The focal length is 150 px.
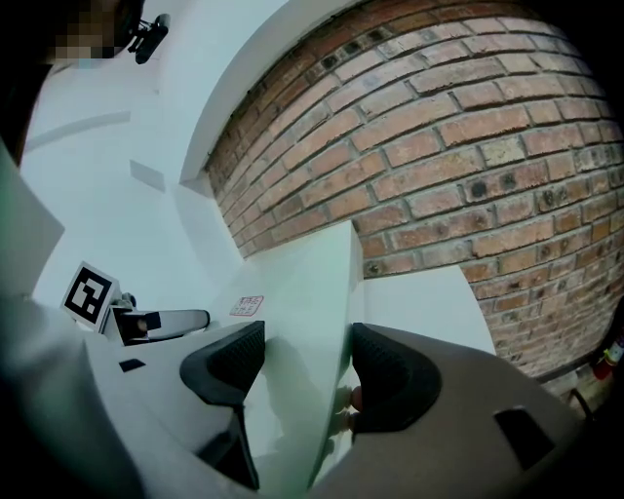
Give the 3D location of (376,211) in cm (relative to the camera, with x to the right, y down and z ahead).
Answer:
(14.7, -8.2, 30.5)

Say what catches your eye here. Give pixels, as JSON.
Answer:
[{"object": "sheet", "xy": [301, 283]}]

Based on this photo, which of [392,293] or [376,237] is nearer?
[392,293]

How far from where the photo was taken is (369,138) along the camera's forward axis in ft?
0.837

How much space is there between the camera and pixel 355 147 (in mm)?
277

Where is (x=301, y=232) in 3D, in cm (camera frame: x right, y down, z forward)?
(-2.6, -4.7, 43.9)

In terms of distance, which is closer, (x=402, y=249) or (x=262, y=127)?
(x=402, y=249)

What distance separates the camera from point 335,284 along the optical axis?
108mm

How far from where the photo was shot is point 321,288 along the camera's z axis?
0.358ft

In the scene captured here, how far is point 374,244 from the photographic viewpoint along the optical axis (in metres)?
0.335

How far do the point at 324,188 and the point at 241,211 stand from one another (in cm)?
38.7

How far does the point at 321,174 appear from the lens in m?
0.343

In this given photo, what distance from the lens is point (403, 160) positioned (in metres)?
0.239

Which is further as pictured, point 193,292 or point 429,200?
point 193,292

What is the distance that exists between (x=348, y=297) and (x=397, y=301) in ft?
0.790

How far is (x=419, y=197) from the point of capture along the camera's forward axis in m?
0.247

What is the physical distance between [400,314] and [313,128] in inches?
17.93

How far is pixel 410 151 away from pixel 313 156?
22.2 cm
